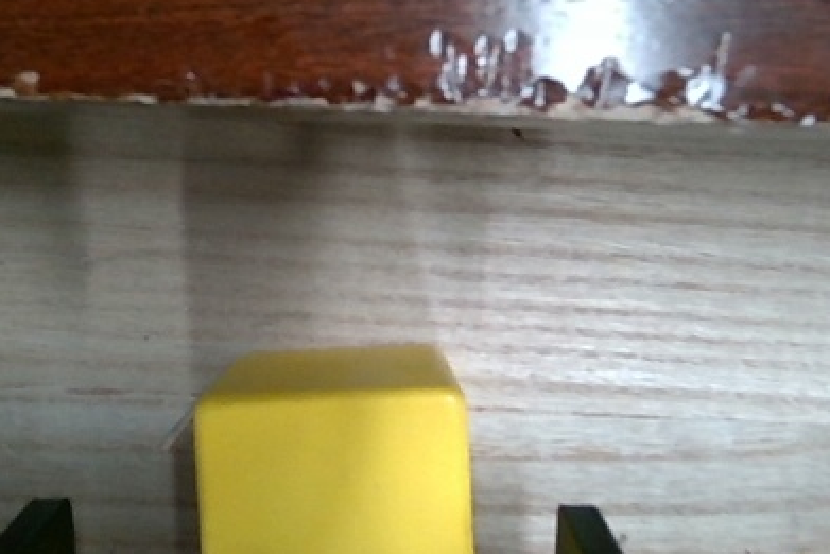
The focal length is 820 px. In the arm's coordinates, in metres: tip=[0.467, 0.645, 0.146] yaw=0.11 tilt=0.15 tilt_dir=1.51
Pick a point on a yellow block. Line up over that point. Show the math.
Yellow block: pixel (332, 504)
Spot straight below the gripper: (322, 525)
Offset right in the picture ≈ 0.002 m
Offset up in the picture ≈ 0.010 m
Picture right, in the arm's axes = (cos(yaw), sin(yaw)) = (cos(0.11), sin(0.11)) = (0.994, 0.110)
Picture up, in the arm's axes = (-sin(yaw), cos(yaw)) = (-0.110, 0.994)
Move = offset right × picture right + offset up × picture up = 0.002 × (0.994, 0.110) + 0.010 × (-0.110, 0.994) = (0.001, 0.010) m
New position = tip + move = (0.467, 0.645) + (0.001, 0.010) = (0.468, 0.655) m
Distance to move = √(0.001² + 0.010²) = 0.010 m
Lined up before moving (within 0.02 m)? 0.010 < 0.02, so yes
